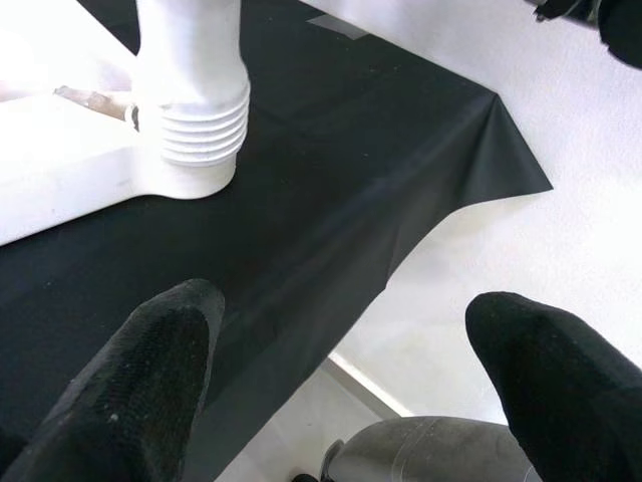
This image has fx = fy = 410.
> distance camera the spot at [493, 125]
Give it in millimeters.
Approx. 449 mm
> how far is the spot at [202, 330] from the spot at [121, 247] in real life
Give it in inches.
Approx. 7.2 in
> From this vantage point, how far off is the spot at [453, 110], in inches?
Approx. 17.0 in
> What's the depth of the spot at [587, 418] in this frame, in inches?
Approx. 2.5 in
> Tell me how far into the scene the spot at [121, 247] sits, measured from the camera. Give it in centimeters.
Approx. 23.9 cm
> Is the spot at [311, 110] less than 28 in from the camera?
Yep
